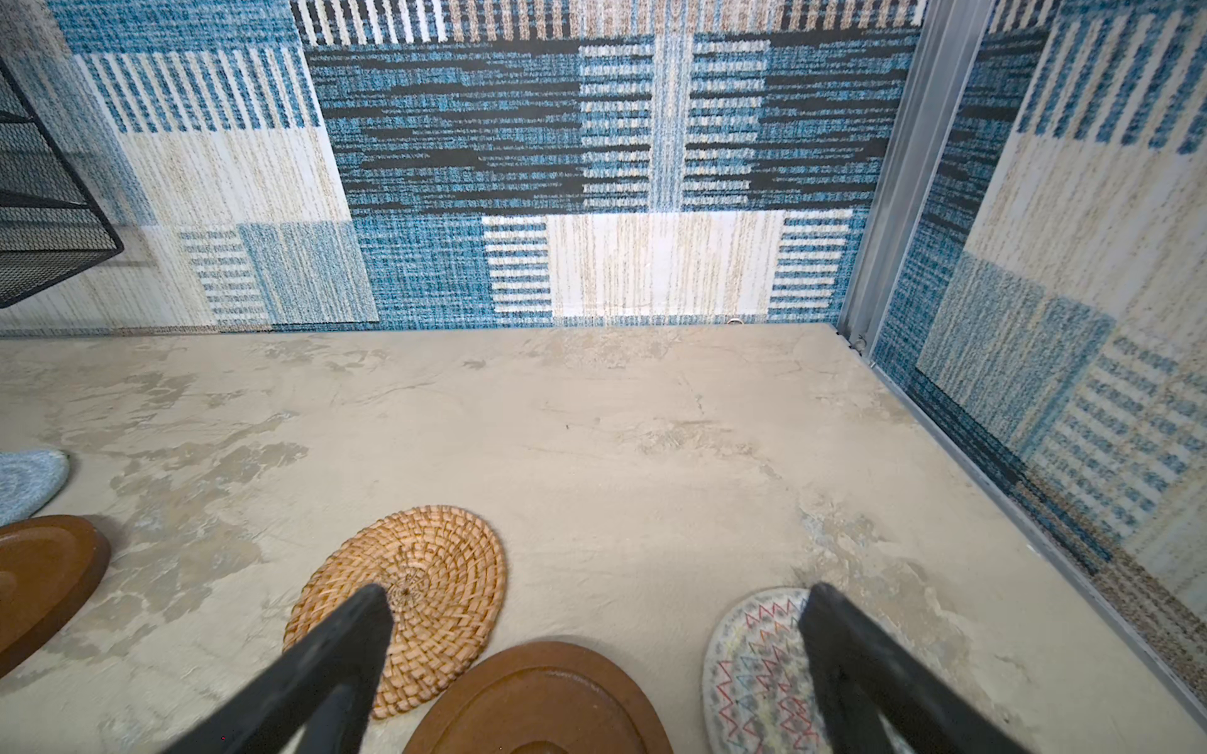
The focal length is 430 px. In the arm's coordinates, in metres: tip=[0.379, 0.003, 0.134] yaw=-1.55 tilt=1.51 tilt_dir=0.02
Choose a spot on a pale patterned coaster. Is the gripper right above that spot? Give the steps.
Pale patterned coaster: at (752, 666)
Spot straight below the gripper: below the picture
Error right in the picture: about 0.070 m
Error up in the picture: about 0.048 m
Picture right, in the arm's axes = (cos(yaw), sin(yaw)) = (cos(-1.55), sin(-1.55)) = (0.021, -1.000)
Picture up, in the arm's axes = (-sin(yaw), cos(yaw)) = (1.000, 0.021)
Move = error right * picture right + error up * picture up = 0.070 * (0.021, -1.000) + 0.048 * (1.000, 0.021) = (0.049, -0.069) m
New position = tip + move = (0.379, 0.003) + (0.049, -0.069) = (0.428, -0.066) m
Length of the move = sqrt(0.049^2 + (-0.069)^2) = 0.085 m
Lined up (within 0.02 m)? 0.085 >= 0.02, so no
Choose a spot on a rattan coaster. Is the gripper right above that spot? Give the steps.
Rattan coaster: at (431, 567)
Spot straight below the gripper: below the picture
Error right in the picture: about -0.091 m
Error up in the picture: about 0.096 m
Picture right, in the arm's axes = (cos(yaw), sin(yaw)) = (cos(-1.55), sin(-1.55)) = (0.021, -1.000)
Picture up, in the arm's axes = (-sin(yaw), cos(yaw)) = (1.000, 0.021)
Move = error right * picture right + error up * picture up = -0.091 * (0.021, -1.000) + 0.096 * (1.000, 0.021) = (0.094, 0.093) m
New position = tip + move = (0.379, 0.003) + (0.094, 0.093) = (0.473, 0.096) m
Length of the move = sqrt(0.094^2 + 0.093^2) = 0.132 m
Lined up (within 0.02 m)? 0.132 >= 0.02, so no
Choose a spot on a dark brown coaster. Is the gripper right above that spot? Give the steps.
Dark brown coaster: at (542, 698)
Spot straight below the gripper: below the picture
Error right in the picture: about -0.024 m
Error up in the picture: about 0.036 m
Picture right, in the arm's axes = (cos(yaw), sin(yaw)) = (cos(-1.55), sin(-1.55)) = (0.021, -1.000)
Picture up, in the arm's axes = (-sin(yaw), cos(yaw)) = (1.000, 0.021)
Move = error right * picture right + error up * picture up = -0.024 * (0.021, -1.000) + 0.036 * (1.000, 0.021) = (0.035, 0.025) m
New position = tip + move = (0.379, 0.003) + (0.035, 0.025) = (0.414, 0.028) m
Length of the move = sqrt(0.035^2 + 0.025^2) = 0.043 m
Lined up (within 0.02 m)? 0.043 >= 0.02, so no
